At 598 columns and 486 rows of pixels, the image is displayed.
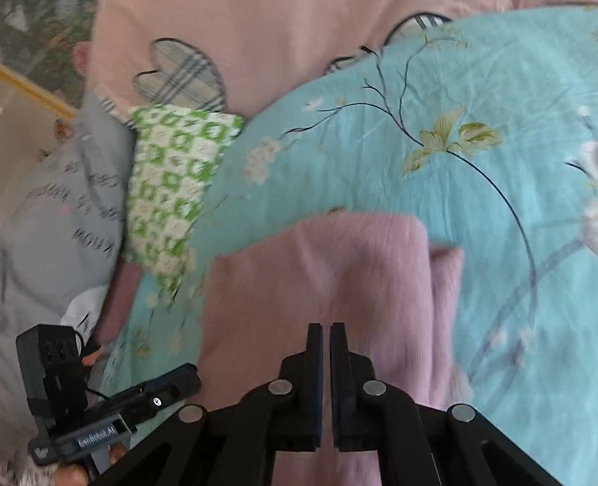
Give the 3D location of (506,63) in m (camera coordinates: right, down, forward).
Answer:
(0.149, -0.138, 0.143)

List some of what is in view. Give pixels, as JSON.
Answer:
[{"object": "grey printed pillow", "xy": [45, 229]}]

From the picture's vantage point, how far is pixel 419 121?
0.195m

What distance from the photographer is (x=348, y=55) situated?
281 millimetres

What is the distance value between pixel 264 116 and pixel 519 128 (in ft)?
1.089

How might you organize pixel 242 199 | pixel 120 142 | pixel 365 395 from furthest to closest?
1. pixel 120 142
2. pixel 242 199
3. pixel 365 395

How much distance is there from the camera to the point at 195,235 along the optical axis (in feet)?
1.531

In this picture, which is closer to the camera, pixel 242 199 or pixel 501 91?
pixel 501 91

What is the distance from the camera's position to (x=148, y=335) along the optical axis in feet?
1.705

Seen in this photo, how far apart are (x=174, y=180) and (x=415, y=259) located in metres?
0.447

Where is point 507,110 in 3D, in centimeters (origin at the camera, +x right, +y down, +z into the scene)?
(13.5, -9.2, 14.1)

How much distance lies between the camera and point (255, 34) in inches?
10.66

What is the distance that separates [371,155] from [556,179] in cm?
14.5

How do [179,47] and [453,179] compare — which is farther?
[179,47]

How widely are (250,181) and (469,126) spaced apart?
0.271m

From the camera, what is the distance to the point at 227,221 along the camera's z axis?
0.389 metres

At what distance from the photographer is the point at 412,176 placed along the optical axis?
0.188m

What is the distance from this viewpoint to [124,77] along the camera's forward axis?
0.378 meters
